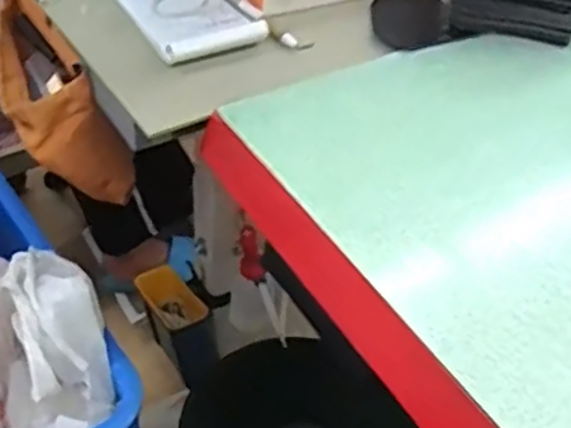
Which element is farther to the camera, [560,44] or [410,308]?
[560,44]

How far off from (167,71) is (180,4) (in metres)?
0.098

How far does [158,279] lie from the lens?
40.22 inches

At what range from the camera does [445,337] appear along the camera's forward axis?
44.0 centimetres

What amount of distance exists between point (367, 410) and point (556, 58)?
0.369m

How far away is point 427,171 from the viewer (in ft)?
1.788

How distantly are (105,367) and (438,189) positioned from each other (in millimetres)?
296

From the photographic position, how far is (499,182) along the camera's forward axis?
0.540 m

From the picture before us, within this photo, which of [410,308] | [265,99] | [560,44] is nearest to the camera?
[410,308]

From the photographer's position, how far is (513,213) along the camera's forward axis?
0.520 meters

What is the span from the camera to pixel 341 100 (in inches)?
23.45

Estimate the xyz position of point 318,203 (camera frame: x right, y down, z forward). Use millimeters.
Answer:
(19, -6, 505)

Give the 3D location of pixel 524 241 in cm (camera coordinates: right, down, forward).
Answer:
(14.7, 1.9, 50.1)

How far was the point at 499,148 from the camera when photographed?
567mm

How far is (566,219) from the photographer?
518mm

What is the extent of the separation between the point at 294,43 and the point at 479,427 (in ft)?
1.207

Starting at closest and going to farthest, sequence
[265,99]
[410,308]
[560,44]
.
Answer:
[410,308] → [265,99] → [560,44]

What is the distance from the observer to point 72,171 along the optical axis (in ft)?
2.295

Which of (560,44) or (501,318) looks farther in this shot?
(560,44)

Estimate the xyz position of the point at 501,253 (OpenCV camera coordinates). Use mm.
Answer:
(131, 26, 493)

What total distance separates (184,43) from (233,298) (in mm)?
389

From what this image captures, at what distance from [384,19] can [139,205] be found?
1.893 ft
